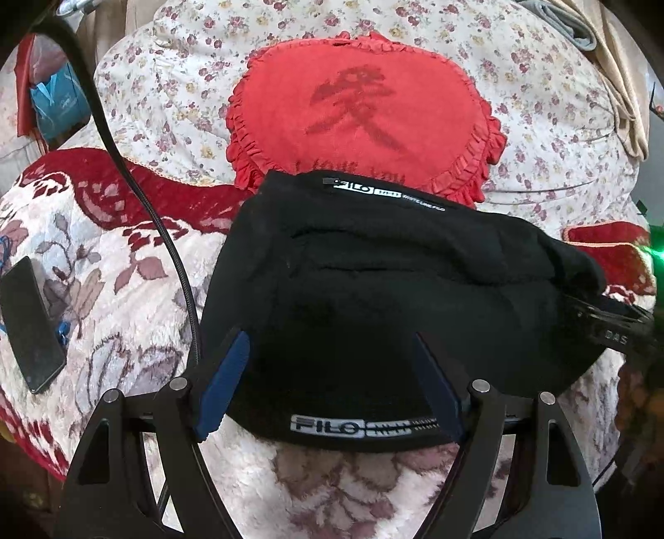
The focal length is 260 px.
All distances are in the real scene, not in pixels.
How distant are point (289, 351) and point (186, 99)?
1.616ft

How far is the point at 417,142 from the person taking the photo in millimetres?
273

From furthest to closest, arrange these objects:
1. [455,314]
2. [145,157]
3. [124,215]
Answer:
1. [145,157]
2. [124,215]
3. [455,314]

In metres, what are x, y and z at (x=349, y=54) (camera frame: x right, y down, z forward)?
(0.028, -0.297, 0.254)

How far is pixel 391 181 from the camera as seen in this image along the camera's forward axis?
0.288 meters

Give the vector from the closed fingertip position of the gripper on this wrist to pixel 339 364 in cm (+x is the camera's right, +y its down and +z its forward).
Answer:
(0.7, 2.7, 3.2)

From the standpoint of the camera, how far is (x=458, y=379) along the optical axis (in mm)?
74

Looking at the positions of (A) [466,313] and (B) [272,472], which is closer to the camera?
(B) [272,472]

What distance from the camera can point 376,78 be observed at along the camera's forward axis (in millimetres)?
255

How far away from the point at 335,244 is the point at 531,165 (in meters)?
0.461

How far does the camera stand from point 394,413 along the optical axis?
0.144 m

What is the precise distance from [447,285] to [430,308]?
3.2 cm

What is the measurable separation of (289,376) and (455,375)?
4.35 inches

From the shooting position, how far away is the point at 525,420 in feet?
0.180

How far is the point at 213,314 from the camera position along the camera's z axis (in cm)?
18.2

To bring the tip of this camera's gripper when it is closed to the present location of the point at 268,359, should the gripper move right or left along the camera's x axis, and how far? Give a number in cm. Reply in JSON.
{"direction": "left", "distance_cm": 4.0}

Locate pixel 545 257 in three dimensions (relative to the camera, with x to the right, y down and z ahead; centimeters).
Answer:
(25.4, -1.7, 22.0)

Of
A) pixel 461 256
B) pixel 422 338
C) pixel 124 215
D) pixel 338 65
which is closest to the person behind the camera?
pixel 422 338

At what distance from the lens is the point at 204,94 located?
0.351 metres

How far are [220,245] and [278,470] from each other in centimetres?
20.5

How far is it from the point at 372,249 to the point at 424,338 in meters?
0.135

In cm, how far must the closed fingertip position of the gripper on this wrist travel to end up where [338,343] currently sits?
4.4

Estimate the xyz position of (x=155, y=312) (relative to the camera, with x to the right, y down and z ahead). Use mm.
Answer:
(-153, 36, 186)

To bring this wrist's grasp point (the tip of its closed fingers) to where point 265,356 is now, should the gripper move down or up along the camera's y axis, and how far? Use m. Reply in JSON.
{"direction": "down", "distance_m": 0.023}

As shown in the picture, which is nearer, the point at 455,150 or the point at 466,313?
the point at 466,313

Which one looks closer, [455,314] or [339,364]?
[339,364]

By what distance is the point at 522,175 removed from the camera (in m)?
0.367
